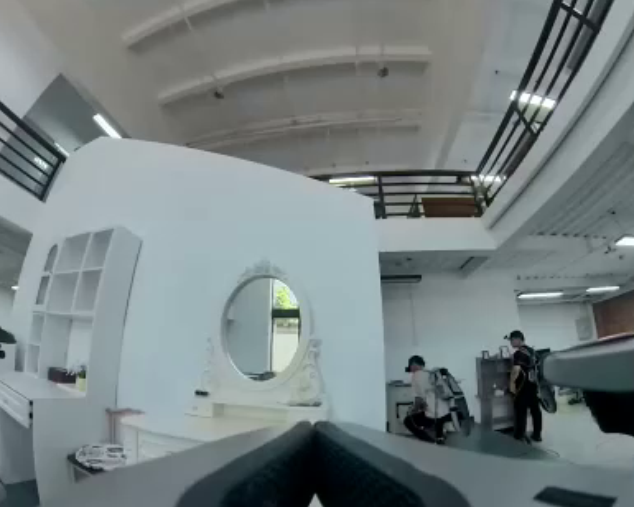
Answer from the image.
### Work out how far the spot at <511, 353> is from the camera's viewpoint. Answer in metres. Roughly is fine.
3.18

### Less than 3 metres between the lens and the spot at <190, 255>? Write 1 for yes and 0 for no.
1

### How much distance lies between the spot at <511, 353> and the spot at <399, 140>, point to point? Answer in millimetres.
5002

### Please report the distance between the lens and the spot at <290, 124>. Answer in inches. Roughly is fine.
212

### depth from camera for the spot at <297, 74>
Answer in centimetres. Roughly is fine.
447

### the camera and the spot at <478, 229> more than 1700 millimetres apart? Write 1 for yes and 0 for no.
1

